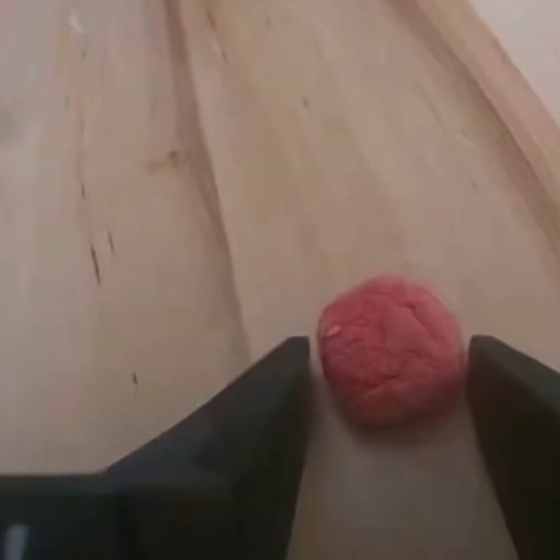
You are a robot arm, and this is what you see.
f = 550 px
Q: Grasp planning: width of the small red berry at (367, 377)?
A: about 26 millimetres
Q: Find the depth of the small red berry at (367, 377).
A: about 94 millimetres
